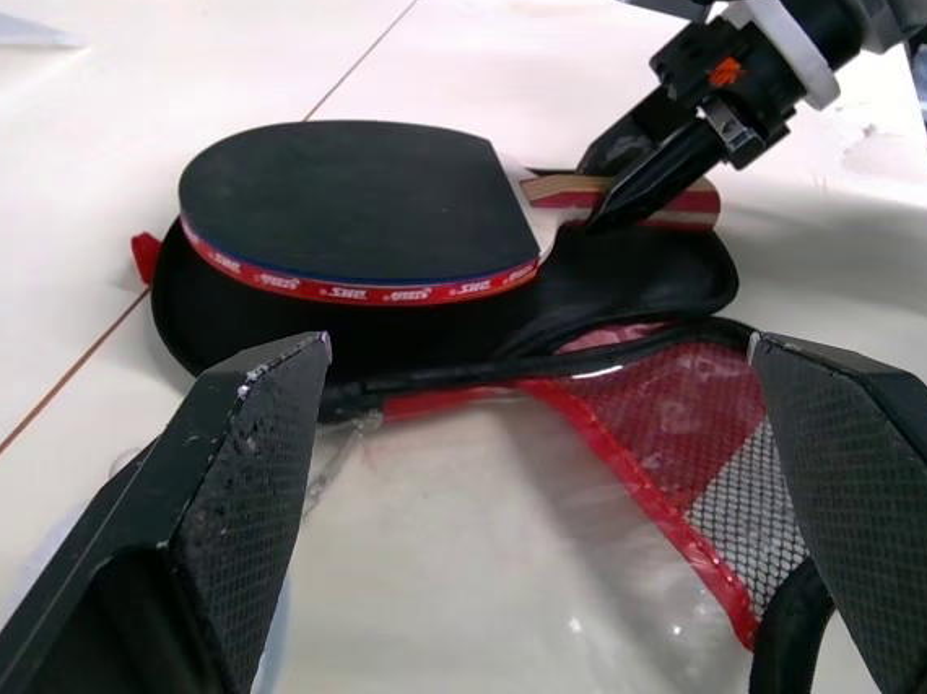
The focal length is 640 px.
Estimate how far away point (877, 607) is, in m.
0.070
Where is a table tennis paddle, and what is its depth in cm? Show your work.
Location: (339, 213)
Endpoints: (180, 199), (558, 228)
Span in the image = √((558 − 180)² + (228 − 199)²) = 379 px
Real span ≈ 15.4 cm
Depth = focal length × real span ÷ span in the image = 640 × 15.4 ÷ 379 = 26.0 cm
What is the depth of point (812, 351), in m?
0.085
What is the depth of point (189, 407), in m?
0.070
